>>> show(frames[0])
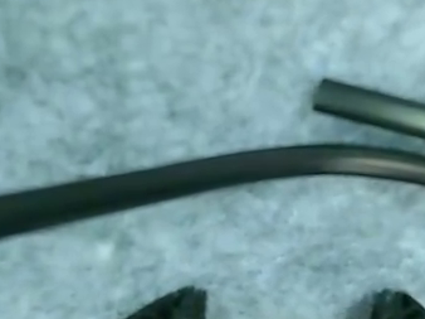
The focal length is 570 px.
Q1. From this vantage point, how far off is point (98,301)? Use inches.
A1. 6.8 inches

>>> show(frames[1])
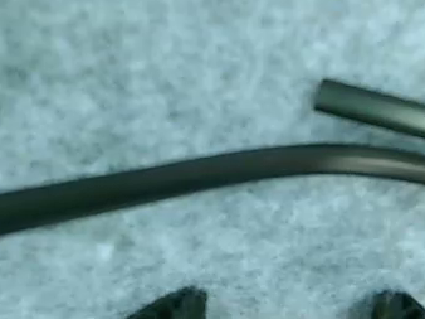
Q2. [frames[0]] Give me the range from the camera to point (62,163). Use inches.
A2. 6.0 inches

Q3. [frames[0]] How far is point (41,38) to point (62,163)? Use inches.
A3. 1.3 inches

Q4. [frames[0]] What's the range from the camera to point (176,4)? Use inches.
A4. 5.4 inches

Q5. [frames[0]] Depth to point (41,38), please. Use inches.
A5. 5.5 inches

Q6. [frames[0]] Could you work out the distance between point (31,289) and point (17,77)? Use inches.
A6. 2.6 inches

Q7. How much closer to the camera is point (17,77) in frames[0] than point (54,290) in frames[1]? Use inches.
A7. 1.1 inches

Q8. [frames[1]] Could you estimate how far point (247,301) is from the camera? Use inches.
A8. 6.6 inches

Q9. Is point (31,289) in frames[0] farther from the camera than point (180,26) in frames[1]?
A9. yes

